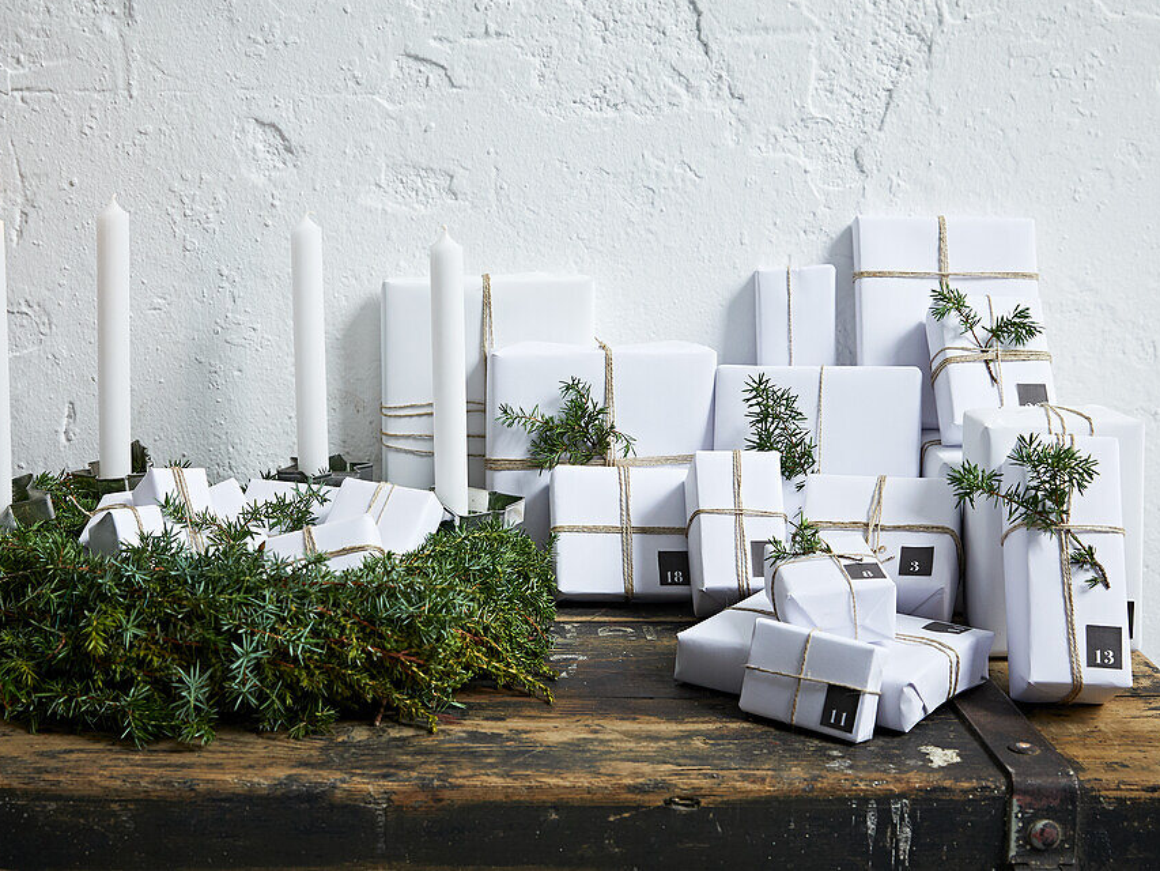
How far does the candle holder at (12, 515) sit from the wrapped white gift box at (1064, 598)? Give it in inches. Straight line: 25.0in.
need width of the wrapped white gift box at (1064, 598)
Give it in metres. About 0.068m across.
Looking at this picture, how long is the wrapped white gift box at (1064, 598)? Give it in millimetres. Around 151mm, longest side.
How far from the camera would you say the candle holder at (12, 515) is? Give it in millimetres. I'd say 928mm.
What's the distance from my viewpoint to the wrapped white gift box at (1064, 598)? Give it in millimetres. I'd estimate 826mm.
